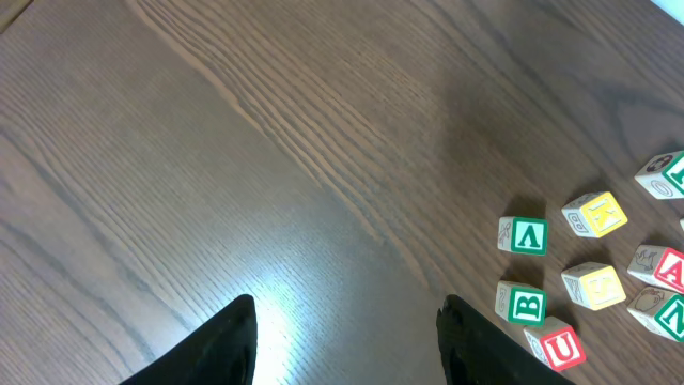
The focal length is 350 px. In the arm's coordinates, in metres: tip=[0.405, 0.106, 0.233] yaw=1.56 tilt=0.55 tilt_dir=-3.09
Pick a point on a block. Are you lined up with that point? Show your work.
Block: pixel (594, 215)
Spot straight below the gripper: (352, 252)
Error right in the picture: about 0.207 m
Error up in the picture: about 0.035 m
Picture right, in the arm's axes = (cos(yaw), sin(yaw)) = (cos(1.56), sin(1.56)) = (0.011, 1.000)
Picture up, in the arm's axes = (-sin(yaw), cos(yaw)) = (-1.000, 0.011)
Move = error right * picture right + error up * picture up = 0.207 * (0.011, 1.000) + 0.035 * (-1.000, 0.011) = (-0.033, 0.207) m
New position = tip + move = (0.405, 0.106) + (-0.033, 0.207) = (0.372, 0.313) m
Length of the move = sqrt((-0.033)^2 + 0.207^2) = 0.210 m
Lined up (within 0.02 m)? 0.210 >= 0.02, so no
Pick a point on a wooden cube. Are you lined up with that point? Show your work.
Wooden cube: pixel (658, 176)
Spot straight below the gripper: (352, 252)
Error right in the picture: about 0.265 m
Error up in the picture: about 0.070 m
Picture right, in the arm's axes = (cos(yaw), sin(yaw)) = (cos(1.56), sin(1.56)) = (0.011, 1.000)
Picture up, in the arm's axes = (-sin(yaw), cos(yaw)) = (-1.000, 0.011)
Move = error right * picture right + error up * picture up = 0.265 * (0.011, 1.000) + 0.070 * (-1.000, 0.011) = (-0.067, 0.266) m
New position = tip + move = (0.405, 0.106) + (-0.067, 0.266) = (0.338, 0.372) m
Length of the move = sqrt((-0.067)^2 + 0.266^2) = 0.274 m
Lined up (within 0.02 m)? 0.274 >= 0.02, so no
